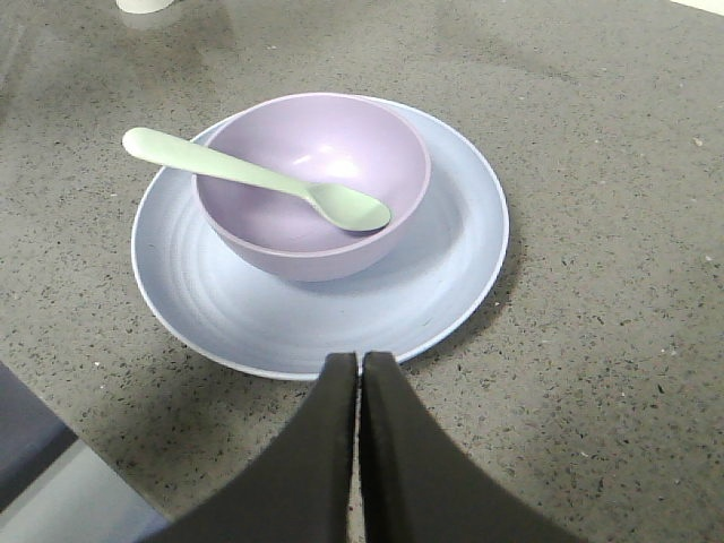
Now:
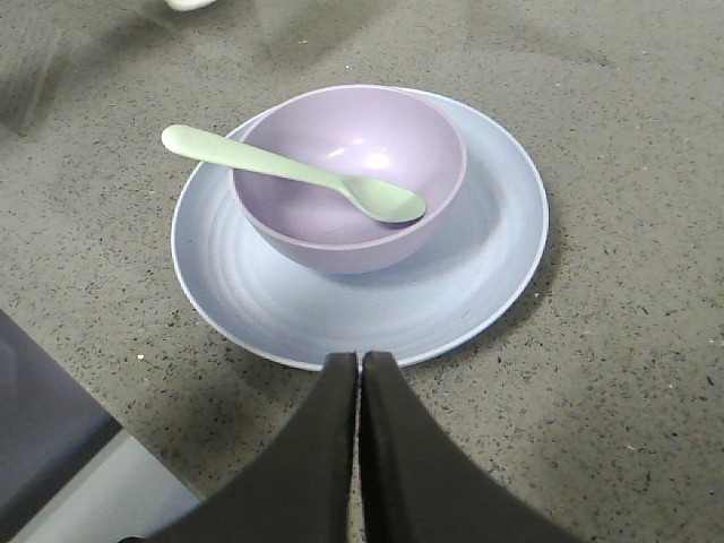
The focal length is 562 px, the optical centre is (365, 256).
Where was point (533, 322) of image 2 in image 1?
[493, 331]
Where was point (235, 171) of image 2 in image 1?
[199, 176]
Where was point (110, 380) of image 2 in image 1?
[64, 388]
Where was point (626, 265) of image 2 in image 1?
[582, 276]
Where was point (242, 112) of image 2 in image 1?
[208, 116]
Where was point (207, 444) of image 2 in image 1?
[164, 453]
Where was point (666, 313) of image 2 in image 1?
[620, 323]
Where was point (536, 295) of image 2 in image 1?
[496, 304]
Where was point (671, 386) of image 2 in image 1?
[624, 394]
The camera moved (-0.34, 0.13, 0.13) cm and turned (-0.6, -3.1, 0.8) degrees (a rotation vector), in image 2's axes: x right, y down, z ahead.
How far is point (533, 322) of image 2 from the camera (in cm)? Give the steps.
Match in image 1: (493, 331)
Lens distortion: small
With the camera's turn undone = (493, 331) rotated by (0.6, 3.1, -0.8) degrees = (526, 324)
Disparity in x = 526 - 533 = -7 px, too small to triangulate
Depth by eye ≈ 32.3 cm
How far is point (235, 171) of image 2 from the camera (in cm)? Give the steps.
Match in image 1: (199, 176)
Lens distortion: small
With the camera's turn undone = (199, 176) rotated by (0.6, 3.1, -0.8) degrees = (230, 173)
Disparity in x = 230 - 235 = -5 px, too small to triangulate
Depth by eye ≈ 33.0 cm
